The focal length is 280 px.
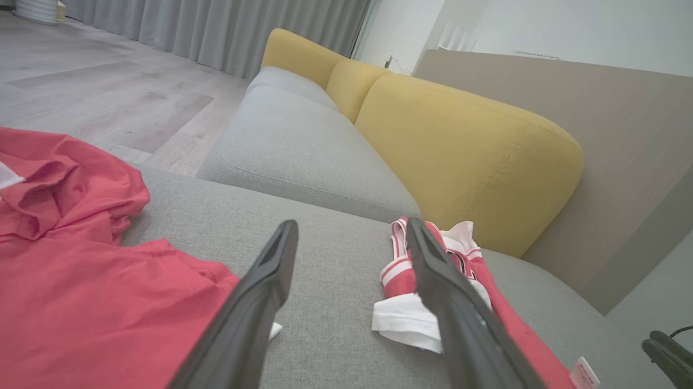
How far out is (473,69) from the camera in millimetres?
1291

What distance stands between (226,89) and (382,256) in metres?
2.721

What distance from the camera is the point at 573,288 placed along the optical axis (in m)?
0.686

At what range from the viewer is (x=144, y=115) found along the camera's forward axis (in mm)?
1389

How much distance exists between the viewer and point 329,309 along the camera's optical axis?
25.9 centimetres

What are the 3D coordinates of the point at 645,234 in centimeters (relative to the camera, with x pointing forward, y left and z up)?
(61.4, -71.9, -9.4)

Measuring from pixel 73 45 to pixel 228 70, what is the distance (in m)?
1.545

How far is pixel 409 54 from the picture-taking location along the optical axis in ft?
6.361

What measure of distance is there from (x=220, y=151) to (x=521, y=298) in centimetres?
64.1

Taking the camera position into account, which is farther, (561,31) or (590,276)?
(561,31)

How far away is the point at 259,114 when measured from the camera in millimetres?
870

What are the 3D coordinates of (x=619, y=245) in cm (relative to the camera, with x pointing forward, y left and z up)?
(62.3, -65.8, -12.2)

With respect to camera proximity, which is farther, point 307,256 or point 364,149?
point 364,149

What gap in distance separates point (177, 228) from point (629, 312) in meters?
1.156

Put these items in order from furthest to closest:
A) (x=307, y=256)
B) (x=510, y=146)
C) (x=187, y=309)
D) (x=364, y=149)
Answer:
(x=364, y=149) > (x=510, y=146) > (x=307, y=256) > (x=187, y=309)

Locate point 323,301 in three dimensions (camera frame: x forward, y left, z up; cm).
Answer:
(26.5, 2.3, -10.5)

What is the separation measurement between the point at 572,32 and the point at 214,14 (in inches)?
130.81

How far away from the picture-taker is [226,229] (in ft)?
1.013

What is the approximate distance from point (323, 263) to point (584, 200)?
31.00 inches

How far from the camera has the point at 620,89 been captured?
70.1 centimetres

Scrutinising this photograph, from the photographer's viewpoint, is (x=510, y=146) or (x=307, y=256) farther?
(x=510, y=146)

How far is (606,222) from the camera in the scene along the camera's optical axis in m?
0.660

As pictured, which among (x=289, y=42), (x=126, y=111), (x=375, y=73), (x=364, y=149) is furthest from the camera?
(x=289, y=42)
